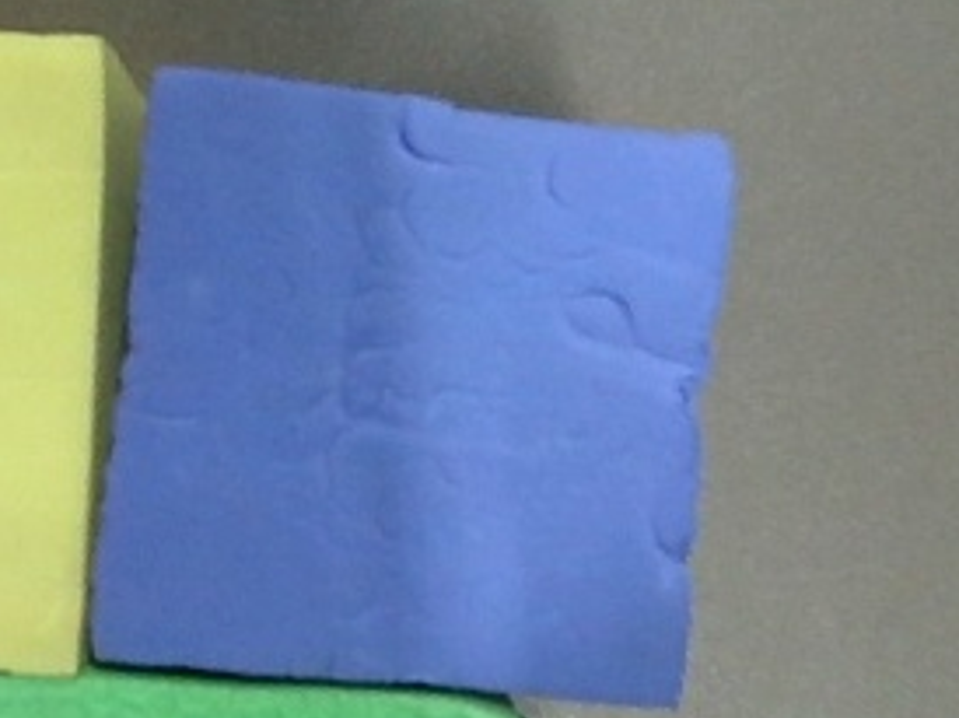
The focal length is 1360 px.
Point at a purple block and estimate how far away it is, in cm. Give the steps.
Location: (411, 443)
Edge pixels: (383, 679), (444, 105)
Size in pixels = sqrt((444 - 383)^2 + (679 - 105)^2) = 577 px
Real size ≈ 5.6 cm
Depth = focal length * real size / size in pixels = 1360 * 5.6 / 577 = 13.2 cm
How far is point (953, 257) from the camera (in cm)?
19.4
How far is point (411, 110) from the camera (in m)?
0.135
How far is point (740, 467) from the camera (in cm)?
19.3
